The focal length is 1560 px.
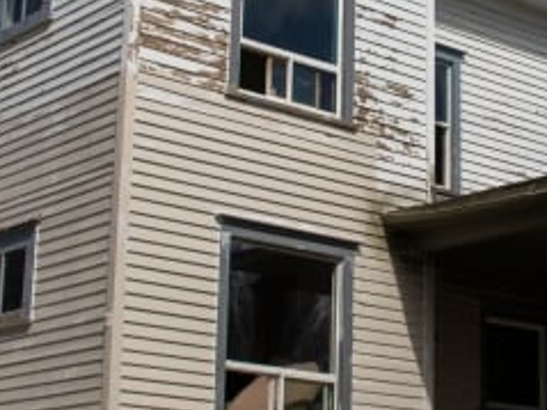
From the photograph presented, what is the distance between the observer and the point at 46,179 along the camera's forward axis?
48.4 feet

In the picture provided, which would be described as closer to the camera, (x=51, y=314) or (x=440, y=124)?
(x=51, y=314)

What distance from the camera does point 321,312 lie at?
49.3ft

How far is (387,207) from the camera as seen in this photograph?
15.7 metres

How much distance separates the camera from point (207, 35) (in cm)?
1470

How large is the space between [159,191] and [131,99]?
2.78ft

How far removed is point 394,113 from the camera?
16087mm

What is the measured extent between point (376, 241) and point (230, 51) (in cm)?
242

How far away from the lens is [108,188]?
1381 centimetres

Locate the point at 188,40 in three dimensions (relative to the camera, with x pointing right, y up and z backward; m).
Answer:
(-0.79, 1.54, -14.54)

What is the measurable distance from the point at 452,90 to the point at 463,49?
58 centimetres

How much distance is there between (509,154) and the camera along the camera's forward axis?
18789mm

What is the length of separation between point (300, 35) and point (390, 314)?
2.91 m

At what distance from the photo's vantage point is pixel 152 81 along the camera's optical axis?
14.1m

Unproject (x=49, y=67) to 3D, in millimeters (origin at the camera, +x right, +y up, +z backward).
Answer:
(-2167, 1331, -15177)

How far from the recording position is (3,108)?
1574 centimetres

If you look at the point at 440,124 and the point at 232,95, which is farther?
the point at 440,124

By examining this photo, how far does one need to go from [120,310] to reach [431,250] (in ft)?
12.4

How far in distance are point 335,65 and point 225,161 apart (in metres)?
1.86

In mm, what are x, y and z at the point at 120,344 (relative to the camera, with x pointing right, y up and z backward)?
(-1284, -1168, -13303)
